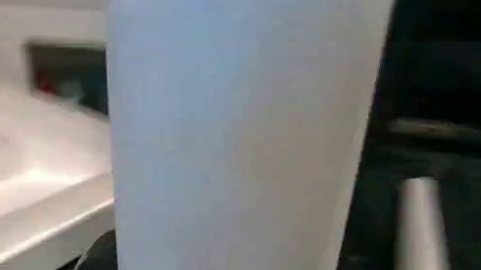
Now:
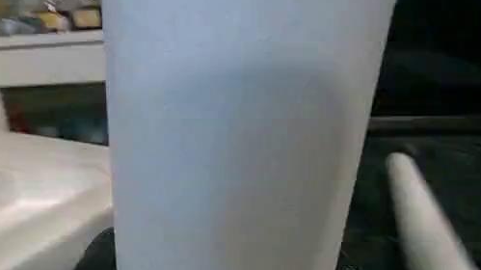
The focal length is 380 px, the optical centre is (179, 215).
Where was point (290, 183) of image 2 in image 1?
out of view
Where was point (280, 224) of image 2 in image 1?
out of view
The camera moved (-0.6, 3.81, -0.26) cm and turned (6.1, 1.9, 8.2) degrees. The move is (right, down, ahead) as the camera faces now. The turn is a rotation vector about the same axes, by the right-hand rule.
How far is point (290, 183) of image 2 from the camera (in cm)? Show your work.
Same point in image 1: out of view, so can't triangulate
Depth ~ 5.1 cm
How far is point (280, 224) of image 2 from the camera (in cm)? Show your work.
Same point in image 1: out of view, so can't triangulate
Depth ~ 5.3 cm
